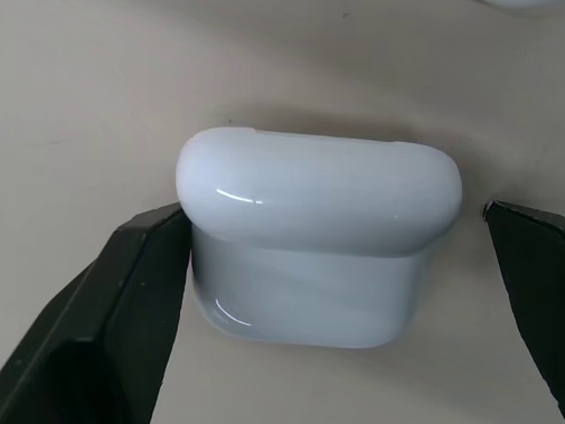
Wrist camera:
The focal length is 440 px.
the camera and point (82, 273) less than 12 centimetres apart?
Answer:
yes
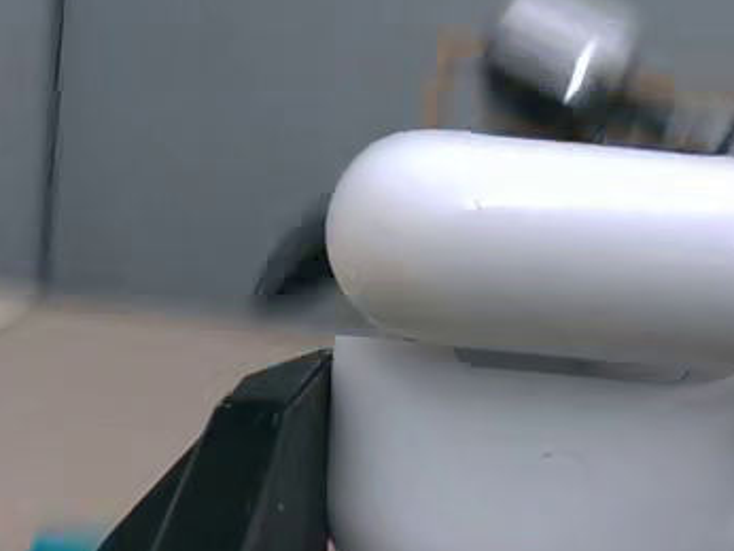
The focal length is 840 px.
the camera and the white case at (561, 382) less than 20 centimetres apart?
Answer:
yes
